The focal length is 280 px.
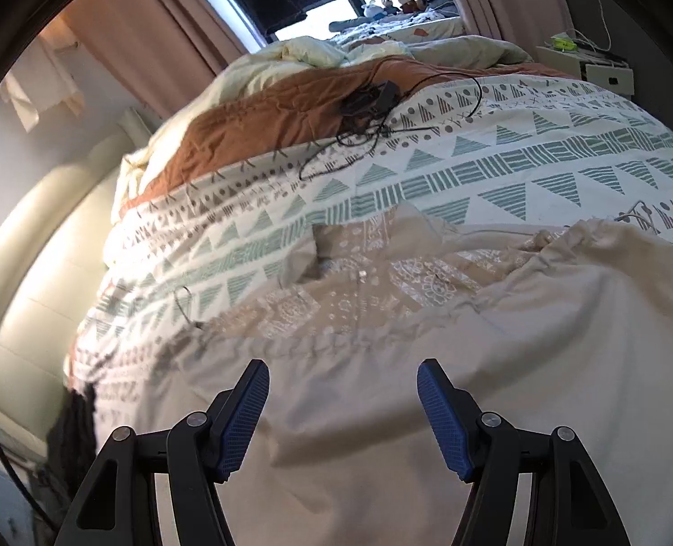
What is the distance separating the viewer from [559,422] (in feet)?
0.379

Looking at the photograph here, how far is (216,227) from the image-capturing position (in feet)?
1.963

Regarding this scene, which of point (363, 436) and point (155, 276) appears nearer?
point (363, 436)

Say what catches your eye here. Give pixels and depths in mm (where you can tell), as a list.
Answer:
- window [329,8]
- padded headboard [30,261]
- rust-brown quilt [265,117]: 601 mm
- garment [382,388]: 199 mm

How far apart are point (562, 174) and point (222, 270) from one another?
55.8 cm

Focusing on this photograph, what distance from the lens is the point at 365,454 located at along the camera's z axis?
0.168 m

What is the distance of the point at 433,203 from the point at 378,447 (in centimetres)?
27.7

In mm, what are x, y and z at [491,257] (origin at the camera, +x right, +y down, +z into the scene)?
(139, -16, 223)

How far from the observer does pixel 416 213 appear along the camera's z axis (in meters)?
0.288

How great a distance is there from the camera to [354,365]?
0.225m

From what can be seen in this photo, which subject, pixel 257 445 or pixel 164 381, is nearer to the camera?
pixel 257 445

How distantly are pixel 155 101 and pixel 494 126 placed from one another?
5.440 feet

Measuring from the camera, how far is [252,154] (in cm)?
59.7

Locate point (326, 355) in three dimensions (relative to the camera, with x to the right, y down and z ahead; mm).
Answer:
(-10, 75, 246)

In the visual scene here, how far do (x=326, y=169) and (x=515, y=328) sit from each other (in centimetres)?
46.9

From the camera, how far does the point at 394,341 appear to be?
0.730ft

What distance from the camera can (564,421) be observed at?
0.374ft

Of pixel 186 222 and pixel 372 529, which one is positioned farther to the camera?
pixel 186 222
